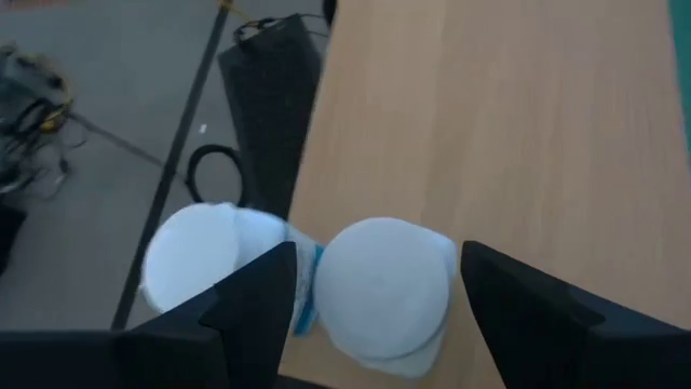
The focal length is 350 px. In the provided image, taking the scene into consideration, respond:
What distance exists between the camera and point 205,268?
107 millimetres

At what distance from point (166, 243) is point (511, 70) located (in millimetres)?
194

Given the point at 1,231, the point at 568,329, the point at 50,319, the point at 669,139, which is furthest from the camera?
the point at 1,231

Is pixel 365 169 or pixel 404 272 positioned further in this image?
pixel 365 169

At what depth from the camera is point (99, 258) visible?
5.363ft

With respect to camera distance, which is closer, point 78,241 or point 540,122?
point 540,122

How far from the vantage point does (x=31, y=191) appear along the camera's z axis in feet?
6.403

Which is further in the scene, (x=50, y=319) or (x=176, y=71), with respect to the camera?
(x=176, y=71)

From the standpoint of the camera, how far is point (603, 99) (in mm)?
178

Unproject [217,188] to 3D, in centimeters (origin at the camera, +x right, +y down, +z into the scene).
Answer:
(-53.6, -3.8, 142.9)

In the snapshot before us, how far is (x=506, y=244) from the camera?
170mm

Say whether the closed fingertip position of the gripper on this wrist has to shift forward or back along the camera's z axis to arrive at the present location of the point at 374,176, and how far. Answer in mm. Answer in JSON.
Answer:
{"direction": "forward", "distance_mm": 91}

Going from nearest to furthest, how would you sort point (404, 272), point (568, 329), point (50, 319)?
1. point (568, 329)
2. point (404, 272)
3. point (50, 319)

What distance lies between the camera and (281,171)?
750 millimetres

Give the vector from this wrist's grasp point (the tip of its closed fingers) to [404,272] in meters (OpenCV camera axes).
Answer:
(0.009, 0.006, 0.009)

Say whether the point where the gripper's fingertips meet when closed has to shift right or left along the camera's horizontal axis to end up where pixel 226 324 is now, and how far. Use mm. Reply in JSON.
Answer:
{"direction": "left", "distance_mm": 31}

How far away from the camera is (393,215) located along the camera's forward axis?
0.190 m

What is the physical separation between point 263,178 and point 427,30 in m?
0.587

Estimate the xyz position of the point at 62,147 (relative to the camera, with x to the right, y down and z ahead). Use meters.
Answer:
(-1.658, -0.290, 2.000)

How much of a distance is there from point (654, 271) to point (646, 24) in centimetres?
13.2

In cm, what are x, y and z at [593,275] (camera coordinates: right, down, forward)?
(11.0, 3.5, 15.5)

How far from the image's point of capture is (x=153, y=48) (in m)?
2.036

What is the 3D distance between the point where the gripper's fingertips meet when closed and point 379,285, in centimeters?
1.3

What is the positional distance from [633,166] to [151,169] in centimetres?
191.0

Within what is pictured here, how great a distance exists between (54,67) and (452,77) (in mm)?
2997

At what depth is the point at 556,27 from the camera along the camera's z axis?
7.82 inches

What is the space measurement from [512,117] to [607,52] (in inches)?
2.39
